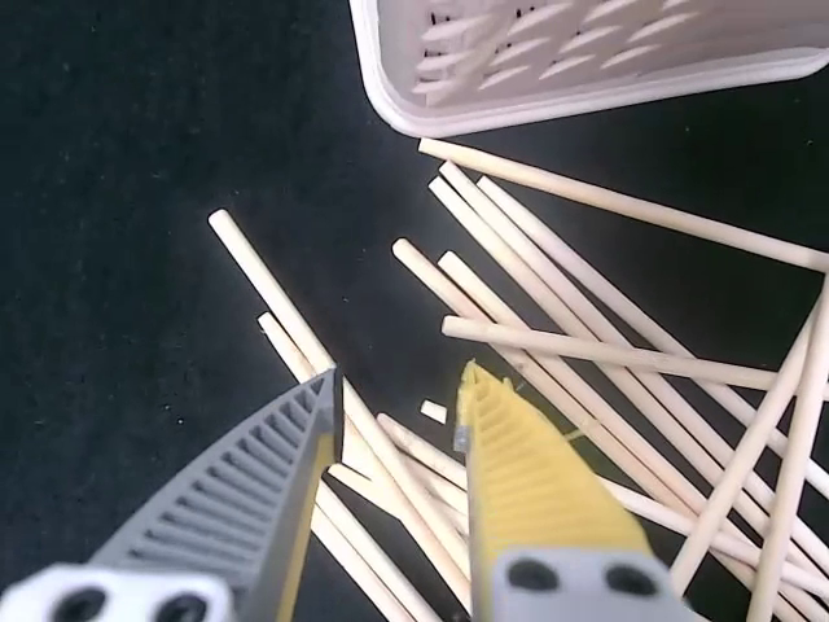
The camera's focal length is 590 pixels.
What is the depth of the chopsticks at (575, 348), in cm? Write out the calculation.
Actual span ≈ 9.8 cm
Endpoints: (443, 325), (773, 383)
Apparent span = √((773 - 443)² + (383 - 325)²) = 335 px
Depth = focal length × actual span / apparent span = 590 × 9.8 / 335 = 17.3 cm
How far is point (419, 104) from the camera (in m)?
0.163
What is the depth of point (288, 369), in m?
0.177
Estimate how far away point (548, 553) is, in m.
0.081
